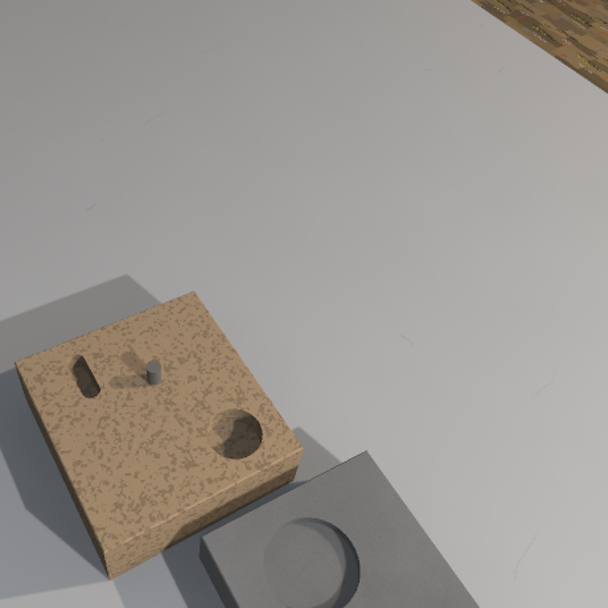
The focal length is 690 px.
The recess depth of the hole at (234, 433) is 0.4 in.
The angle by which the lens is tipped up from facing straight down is 40 deg.
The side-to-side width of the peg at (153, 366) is 0.2 in.
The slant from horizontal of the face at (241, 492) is 90 deg.
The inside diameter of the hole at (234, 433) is 0.9 in.
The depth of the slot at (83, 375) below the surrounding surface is 0.4 in.
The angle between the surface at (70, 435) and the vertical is 90 deg.
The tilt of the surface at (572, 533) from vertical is 90 deg.
